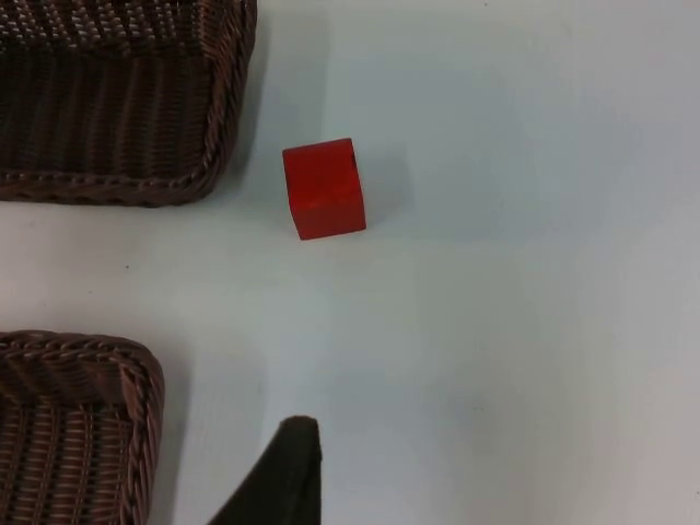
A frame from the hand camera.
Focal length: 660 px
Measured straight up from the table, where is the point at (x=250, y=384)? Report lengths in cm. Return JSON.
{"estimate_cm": 0.0}
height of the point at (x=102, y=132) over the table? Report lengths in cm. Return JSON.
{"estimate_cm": 1.6}
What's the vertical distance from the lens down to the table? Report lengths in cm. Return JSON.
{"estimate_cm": 43.2}
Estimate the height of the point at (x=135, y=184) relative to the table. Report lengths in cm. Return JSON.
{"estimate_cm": 6.7}
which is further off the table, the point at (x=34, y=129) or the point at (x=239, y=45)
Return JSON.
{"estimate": "point at (x=239, y=45)"}
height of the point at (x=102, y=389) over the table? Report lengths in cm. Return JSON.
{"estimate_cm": 3.0}
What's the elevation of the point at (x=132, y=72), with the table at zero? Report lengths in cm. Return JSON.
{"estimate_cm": 1.6}
